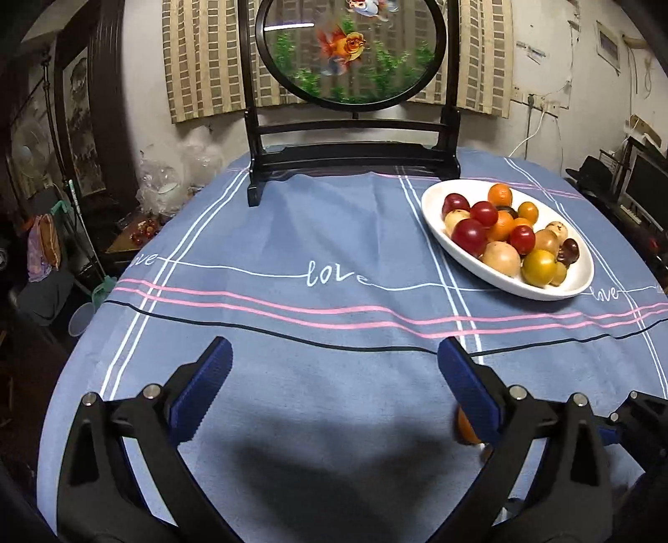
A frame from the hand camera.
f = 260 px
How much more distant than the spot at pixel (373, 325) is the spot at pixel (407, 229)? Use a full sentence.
Measured from the camera, the spot at pixel (407, 229) sits behind the spot at pixel (373, 325) by 9.3 centimeters.
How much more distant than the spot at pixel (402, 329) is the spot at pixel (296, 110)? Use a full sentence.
Measured from the camera, the spot at pixel (296, 110) sits behind the spot at pixel (402, 329) by 71.6 centimeters.
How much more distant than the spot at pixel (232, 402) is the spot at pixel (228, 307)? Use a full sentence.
Measured from the camera, the spot at pixel (228, 307) sits behind the spot at pixel (232, 402) by 6.1 centimeters.
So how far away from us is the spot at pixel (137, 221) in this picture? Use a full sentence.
The spot at pixel (137, 221) appears at a camera distance of 88.6 centimeters.
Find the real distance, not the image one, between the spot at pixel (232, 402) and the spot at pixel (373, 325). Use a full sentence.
Taking depth into account, the spot at pixel (232, 402) and the spot at pixel (373, 325) are 12.2 centimeters apart.
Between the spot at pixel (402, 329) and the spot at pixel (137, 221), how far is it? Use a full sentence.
In the real scene, the spot at pixel (137, 221) and the spot at pixel (402, 329) are separated by 118.8 centimeters, point to point.
